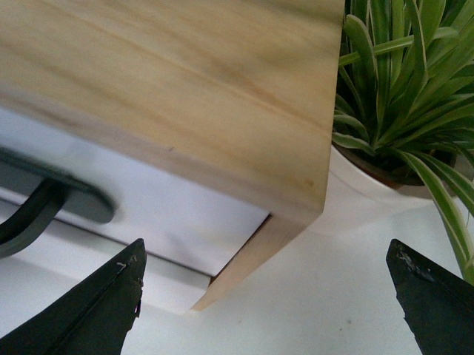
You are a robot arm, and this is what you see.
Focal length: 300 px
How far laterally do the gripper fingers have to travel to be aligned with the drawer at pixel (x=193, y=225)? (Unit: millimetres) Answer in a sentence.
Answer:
The lateral shift required before the jaws line up with the drawer at pixel (x=193, y=225) is 24mm to the left.
